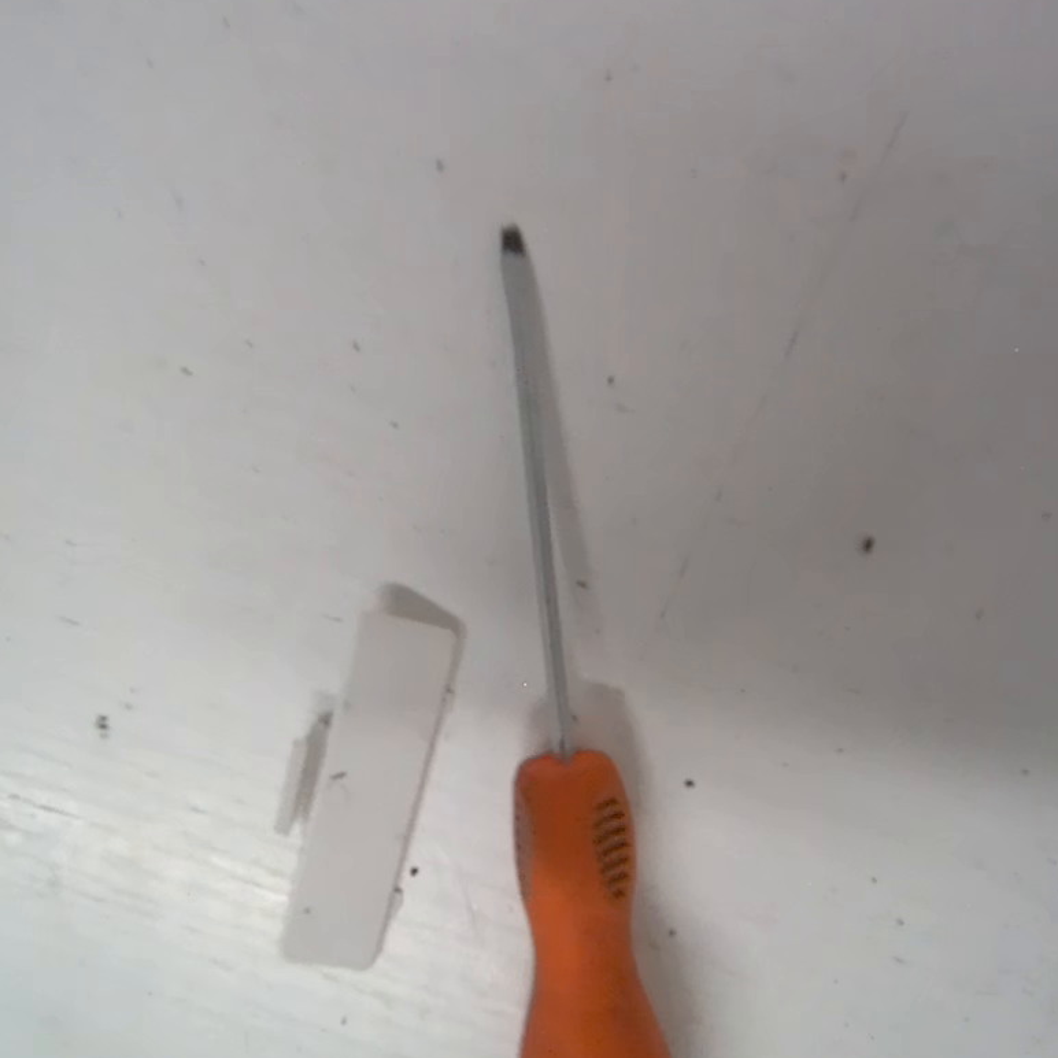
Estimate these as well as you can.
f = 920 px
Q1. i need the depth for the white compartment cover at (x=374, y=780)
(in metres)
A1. 0.154 m

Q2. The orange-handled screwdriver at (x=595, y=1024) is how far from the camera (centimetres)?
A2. 13.6 cm

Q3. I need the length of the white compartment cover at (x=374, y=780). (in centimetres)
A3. 6.4 cm

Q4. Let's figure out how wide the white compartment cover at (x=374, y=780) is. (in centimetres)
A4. 2.3 cm

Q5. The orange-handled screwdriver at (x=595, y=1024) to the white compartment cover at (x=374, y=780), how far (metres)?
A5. 0.049 m

